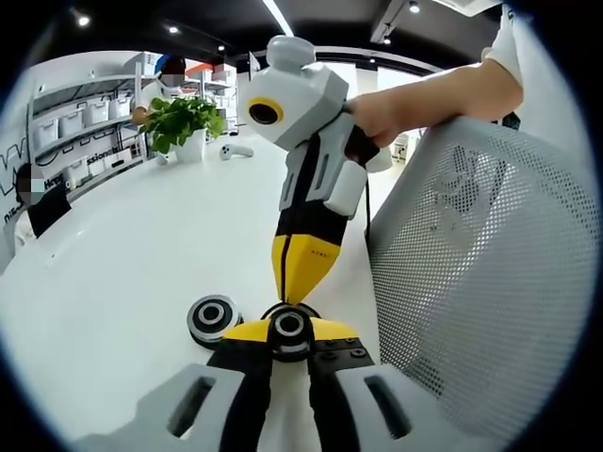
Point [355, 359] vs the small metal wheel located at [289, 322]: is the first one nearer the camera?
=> Yes.
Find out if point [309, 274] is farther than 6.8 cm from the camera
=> Yes.
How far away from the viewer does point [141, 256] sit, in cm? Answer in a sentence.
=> Relative to the camera, point [141, 256] sits at a depth of 20.5 cm.
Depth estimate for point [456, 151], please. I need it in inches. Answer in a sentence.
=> The depth of point [456, 151] is 5.7 in.
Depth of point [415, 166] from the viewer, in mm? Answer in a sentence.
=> Measured from the camera, point [415, 166] is 200 mm away.
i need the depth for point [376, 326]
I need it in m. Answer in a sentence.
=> From where the picture was taken, point [376, 326] is about 0.137 m away.
